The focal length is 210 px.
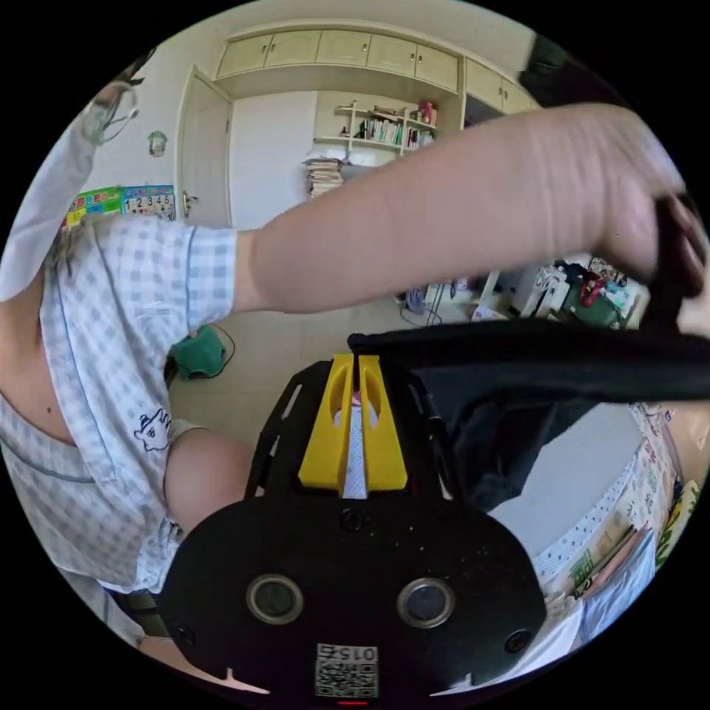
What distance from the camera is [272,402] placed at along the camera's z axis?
1408 mm

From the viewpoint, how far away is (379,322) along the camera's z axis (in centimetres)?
223.4

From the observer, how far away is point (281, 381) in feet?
5.071

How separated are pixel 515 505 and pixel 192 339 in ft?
6.422

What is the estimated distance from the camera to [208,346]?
1389 mm

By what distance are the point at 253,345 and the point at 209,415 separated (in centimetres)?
76.1

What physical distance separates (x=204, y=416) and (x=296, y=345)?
0.993 m

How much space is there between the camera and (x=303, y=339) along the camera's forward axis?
1925 mm

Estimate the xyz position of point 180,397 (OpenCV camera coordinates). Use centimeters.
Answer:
(-147.7, 30.1, 135.2)

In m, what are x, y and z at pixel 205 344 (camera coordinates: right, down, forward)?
(-1.171, -0.131, 1.348)

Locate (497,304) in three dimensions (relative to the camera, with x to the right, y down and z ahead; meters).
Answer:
(2.223, -0.906, 2.809)

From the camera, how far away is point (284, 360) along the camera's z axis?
1712 mm

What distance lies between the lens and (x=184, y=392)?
1386mm

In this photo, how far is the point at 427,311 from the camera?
246.2cm

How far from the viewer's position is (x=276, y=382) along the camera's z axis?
1539mm
